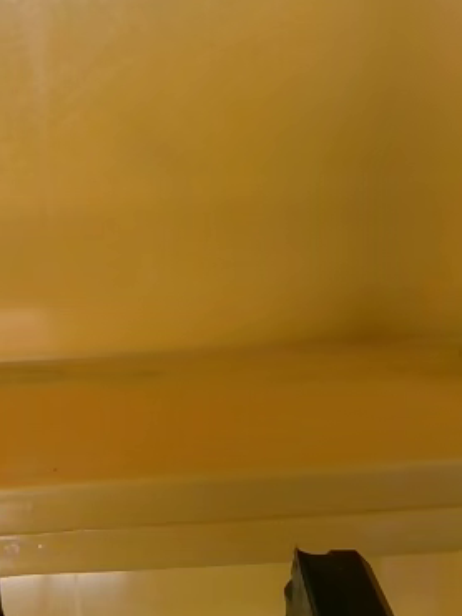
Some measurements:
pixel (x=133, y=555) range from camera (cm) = 18.3
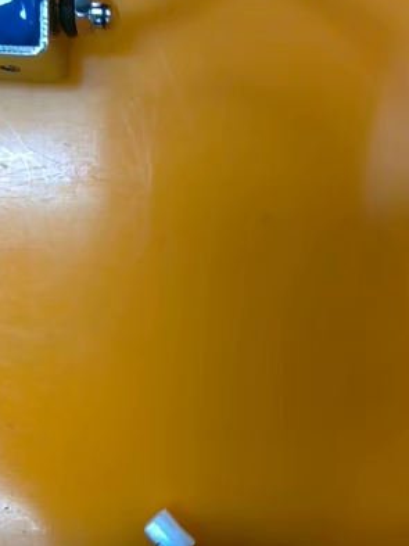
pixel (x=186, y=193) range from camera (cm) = 8.9
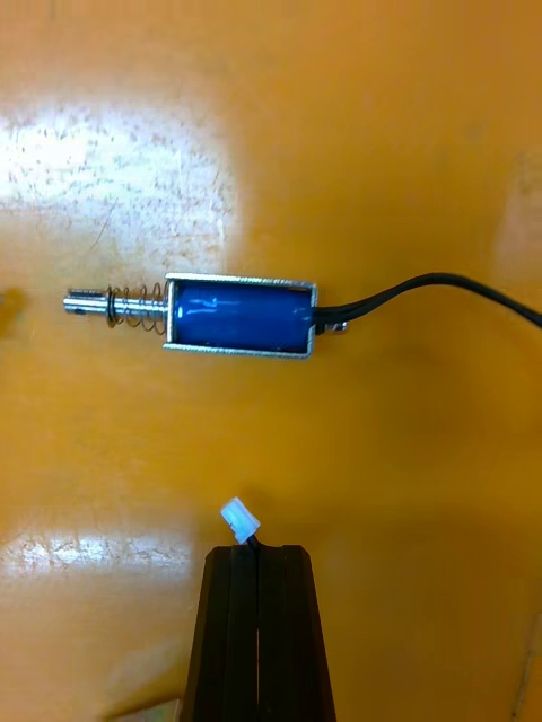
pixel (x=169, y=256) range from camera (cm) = 9.8
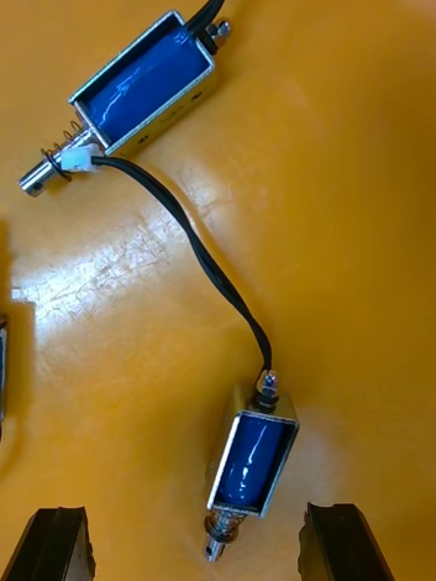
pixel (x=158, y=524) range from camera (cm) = 13.6
